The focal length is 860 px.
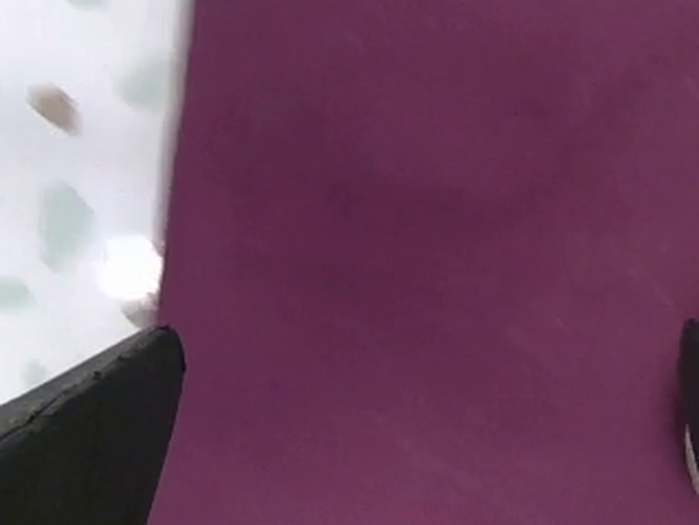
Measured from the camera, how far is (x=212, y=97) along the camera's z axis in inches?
8.20

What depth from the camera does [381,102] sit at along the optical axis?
20.4cm

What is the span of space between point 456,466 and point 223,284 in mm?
77

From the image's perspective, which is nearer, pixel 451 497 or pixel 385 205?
pixel 385 205

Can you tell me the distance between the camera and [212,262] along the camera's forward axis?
0.723 ft

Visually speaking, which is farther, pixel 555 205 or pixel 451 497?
pixel 451 497

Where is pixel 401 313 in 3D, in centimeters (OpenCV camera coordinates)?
(1.3, 1.3, 21.9)

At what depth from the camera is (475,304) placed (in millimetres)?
216

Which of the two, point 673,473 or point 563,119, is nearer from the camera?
point 563,119

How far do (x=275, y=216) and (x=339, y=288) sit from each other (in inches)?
0.95

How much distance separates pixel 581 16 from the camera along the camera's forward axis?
193mm

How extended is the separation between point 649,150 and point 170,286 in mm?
124

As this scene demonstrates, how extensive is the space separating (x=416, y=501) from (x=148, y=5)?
0.143 m

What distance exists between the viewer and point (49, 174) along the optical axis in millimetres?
219

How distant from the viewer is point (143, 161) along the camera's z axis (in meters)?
0.215

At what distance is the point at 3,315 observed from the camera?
0.756 feet

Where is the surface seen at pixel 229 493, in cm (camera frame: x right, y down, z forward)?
(-3.1, 6.0, 23.8)

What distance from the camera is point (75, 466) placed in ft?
0.374

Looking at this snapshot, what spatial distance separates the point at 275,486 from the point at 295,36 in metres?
0.117

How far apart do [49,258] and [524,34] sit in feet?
0.423

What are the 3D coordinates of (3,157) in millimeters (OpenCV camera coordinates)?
(-83, -26, 219)
